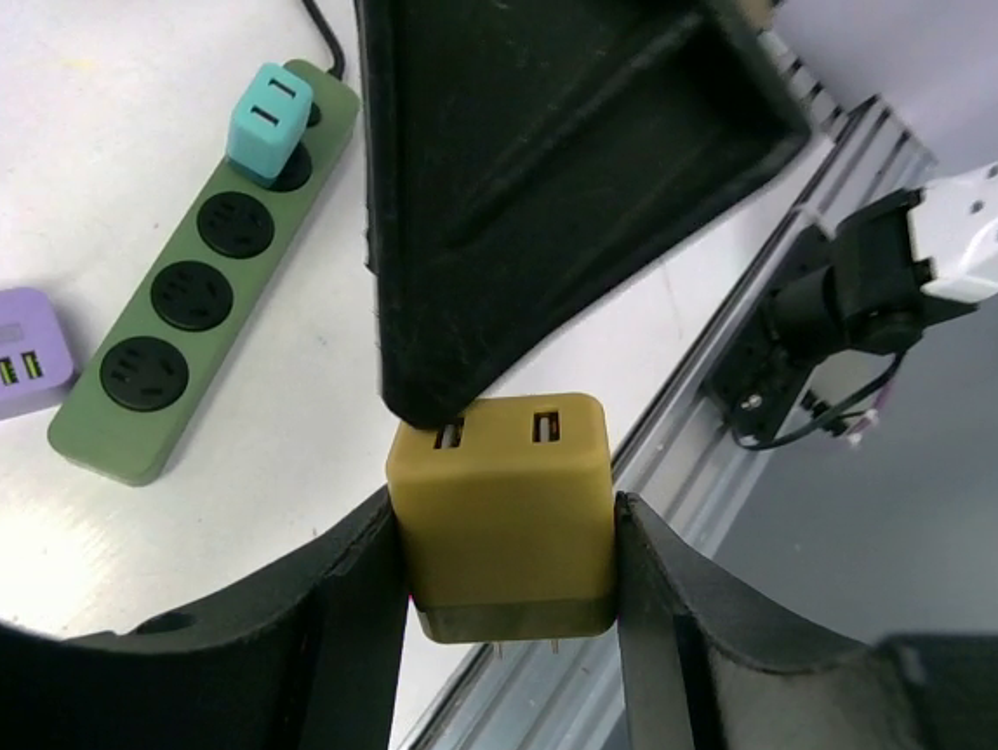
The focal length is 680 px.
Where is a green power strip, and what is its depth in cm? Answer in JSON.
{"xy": [174, 331], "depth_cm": 33.0}
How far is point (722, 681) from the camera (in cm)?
6.3
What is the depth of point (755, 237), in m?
0.550
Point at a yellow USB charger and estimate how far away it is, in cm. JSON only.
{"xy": [499, 514], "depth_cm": 12.0}
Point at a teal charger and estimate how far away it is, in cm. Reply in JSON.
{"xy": [266, 122], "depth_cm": 31.9}
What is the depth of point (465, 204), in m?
0.102
